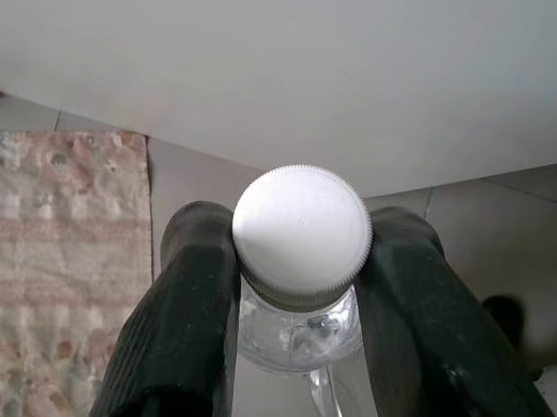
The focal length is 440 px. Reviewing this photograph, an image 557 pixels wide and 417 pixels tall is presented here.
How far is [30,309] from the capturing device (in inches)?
25.24

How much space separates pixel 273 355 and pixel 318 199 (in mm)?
54

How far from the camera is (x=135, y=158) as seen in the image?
25.63 inches

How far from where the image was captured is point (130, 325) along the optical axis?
6.9 centimetres

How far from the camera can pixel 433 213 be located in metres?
0.66

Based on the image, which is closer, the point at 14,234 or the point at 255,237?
the point at 255,237

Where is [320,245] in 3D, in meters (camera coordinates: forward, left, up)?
(0.082, -0.008, -0.007)

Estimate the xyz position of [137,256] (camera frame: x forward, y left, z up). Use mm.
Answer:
(650, 215, -73)

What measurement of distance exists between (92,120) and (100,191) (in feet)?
0.36

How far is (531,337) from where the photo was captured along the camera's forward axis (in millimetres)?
659

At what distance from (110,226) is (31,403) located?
0.959 ft

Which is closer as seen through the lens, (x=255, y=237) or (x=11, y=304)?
(x=255, y=237)

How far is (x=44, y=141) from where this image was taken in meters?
0.65

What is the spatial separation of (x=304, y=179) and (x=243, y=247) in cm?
1.8

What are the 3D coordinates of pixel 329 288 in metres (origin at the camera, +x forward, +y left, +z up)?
(0.080, -0.009, -0.015)

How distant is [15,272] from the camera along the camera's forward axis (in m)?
0.64

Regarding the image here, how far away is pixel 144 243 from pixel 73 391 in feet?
0.81

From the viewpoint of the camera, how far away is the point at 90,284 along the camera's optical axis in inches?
25.42

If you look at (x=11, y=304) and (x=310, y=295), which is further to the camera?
(x=11, y=304)

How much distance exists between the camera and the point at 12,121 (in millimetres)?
648

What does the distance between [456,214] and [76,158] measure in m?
0.58
